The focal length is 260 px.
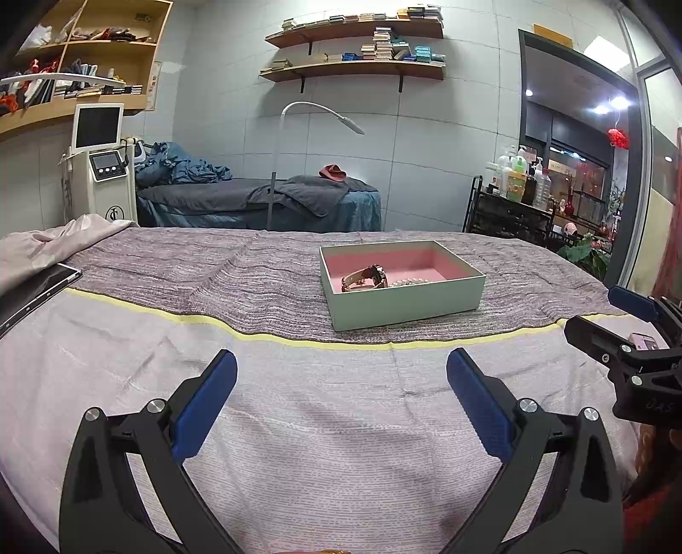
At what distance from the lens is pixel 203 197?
1.17 m

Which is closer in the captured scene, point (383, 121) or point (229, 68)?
point (383, 121)

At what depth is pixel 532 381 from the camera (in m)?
0.18

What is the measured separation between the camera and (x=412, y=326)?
0.955ft

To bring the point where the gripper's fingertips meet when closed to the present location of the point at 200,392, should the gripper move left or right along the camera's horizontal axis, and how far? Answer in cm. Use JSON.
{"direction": "left", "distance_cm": 4.7}

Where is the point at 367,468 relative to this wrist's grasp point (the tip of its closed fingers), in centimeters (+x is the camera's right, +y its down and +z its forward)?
(1.7, 8.7, 0.2)

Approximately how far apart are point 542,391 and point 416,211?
1.43 metres

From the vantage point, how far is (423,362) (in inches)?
9.21

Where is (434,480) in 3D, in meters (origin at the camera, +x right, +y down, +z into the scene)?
(0.059, 0.128, 0.118)

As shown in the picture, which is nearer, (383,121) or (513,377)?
(513,377)

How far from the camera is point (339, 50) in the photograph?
1229mm

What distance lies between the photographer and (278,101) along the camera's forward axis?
1548mm

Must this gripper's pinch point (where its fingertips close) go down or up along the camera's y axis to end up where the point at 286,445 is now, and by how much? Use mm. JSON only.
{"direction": "down", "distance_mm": 77}

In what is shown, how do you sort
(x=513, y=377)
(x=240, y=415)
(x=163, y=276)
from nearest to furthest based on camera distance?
(x=240, y=415)
(x=513, y=377)
(x=163, y=276)

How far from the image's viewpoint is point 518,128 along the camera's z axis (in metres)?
1.04

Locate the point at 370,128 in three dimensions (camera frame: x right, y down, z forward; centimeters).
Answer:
(18.4, -88.4, 140.3)

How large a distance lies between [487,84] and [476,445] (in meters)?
1.67

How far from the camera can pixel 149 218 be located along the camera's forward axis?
4.394ft

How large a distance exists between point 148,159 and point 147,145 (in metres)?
0.55

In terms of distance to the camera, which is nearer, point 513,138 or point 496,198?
point 496,198

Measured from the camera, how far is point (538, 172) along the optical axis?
0.79m

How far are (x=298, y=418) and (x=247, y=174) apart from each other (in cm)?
201.3

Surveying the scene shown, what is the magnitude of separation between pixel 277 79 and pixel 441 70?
111.1 cm

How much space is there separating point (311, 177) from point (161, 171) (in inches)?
47.76

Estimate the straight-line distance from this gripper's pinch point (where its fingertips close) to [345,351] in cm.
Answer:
12.9

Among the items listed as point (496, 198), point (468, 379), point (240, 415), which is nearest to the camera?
point (468, 379)

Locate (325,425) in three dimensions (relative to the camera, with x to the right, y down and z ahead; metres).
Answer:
(-0.010, 0.104, 0.161)
